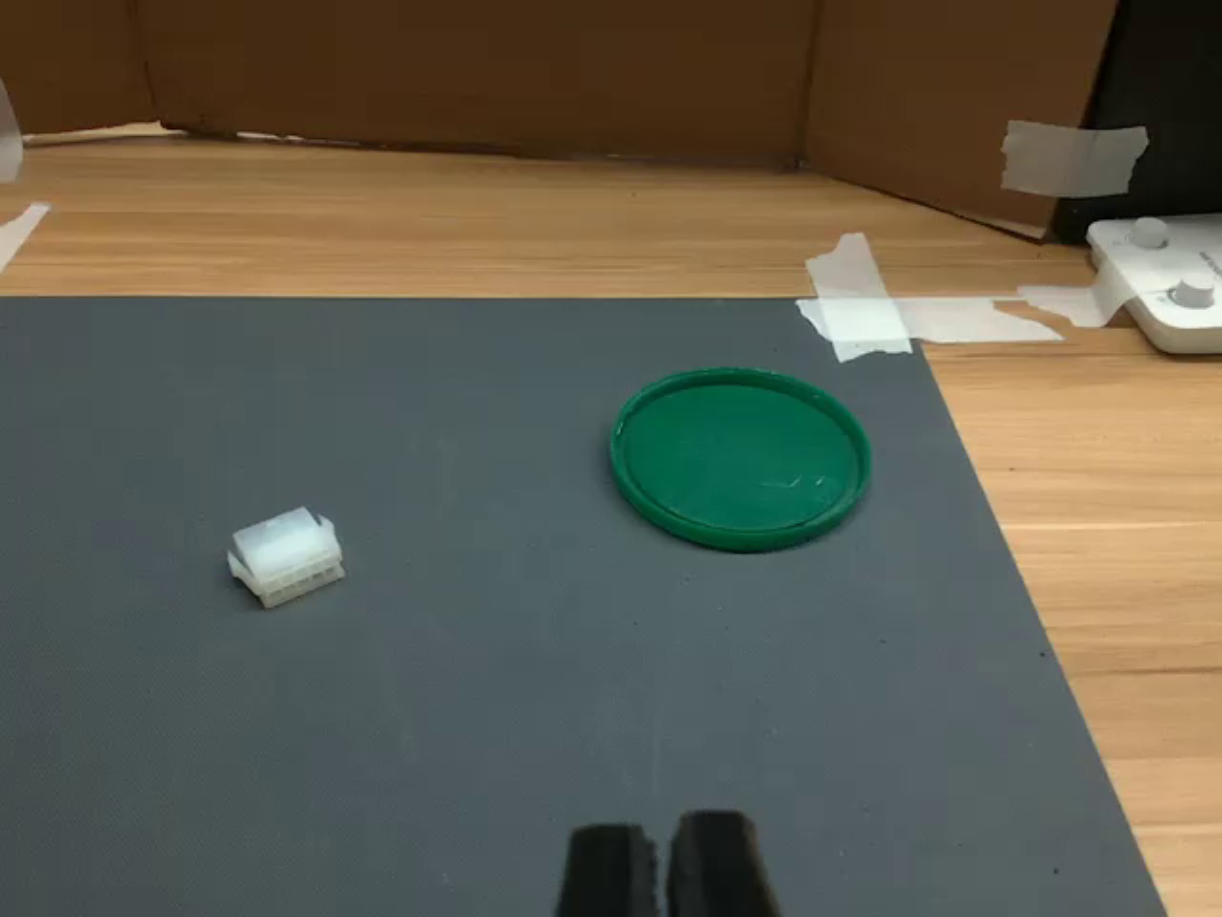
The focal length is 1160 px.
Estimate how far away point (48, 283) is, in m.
0.464
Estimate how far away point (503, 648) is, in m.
0.327
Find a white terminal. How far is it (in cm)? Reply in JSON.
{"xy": [289, 556], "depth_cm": 33.5}
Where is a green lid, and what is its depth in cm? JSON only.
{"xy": [743, 455], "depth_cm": 39.1}
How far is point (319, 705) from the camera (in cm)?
31.0
